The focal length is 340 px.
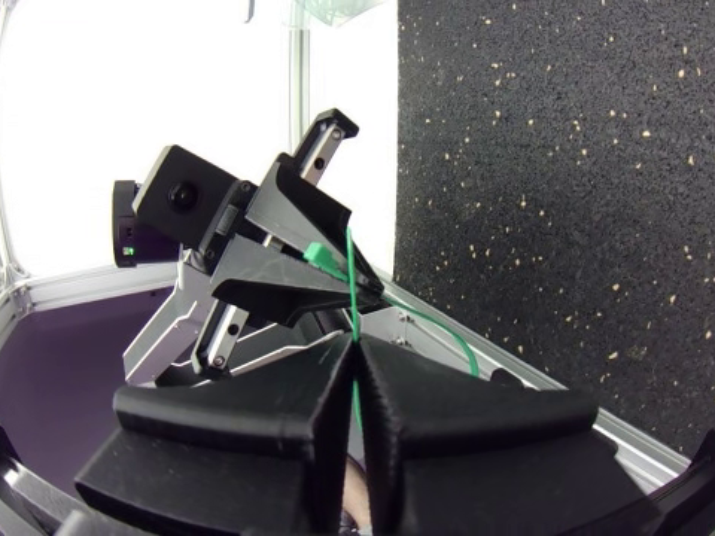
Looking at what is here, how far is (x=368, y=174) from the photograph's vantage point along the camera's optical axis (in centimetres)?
53.3

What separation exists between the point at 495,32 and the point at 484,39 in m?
0.02

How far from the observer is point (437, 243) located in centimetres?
40.5

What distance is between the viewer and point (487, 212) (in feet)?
1.07

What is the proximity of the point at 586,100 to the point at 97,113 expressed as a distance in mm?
807

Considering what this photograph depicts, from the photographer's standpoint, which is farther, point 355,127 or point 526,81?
point 526,81

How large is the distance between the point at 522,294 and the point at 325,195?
233mm

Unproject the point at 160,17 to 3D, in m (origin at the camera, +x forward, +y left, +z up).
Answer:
(0.478, 0.425, 0.527)

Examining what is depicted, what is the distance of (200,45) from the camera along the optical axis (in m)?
0.55

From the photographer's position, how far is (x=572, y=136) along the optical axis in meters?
0.22

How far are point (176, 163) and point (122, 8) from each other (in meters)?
0.69

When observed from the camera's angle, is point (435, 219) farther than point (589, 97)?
Yes

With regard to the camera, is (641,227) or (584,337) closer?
(641,227)

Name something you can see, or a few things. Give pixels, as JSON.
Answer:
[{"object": "strap", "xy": [352, 298]}]

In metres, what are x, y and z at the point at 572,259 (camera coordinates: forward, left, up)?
(0.249, -0.184, 0.005)

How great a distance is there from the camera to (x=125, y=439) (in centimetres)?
3.3

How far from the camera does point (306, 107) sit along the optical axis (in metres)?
0.69

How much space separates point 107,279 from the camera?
0.59 m
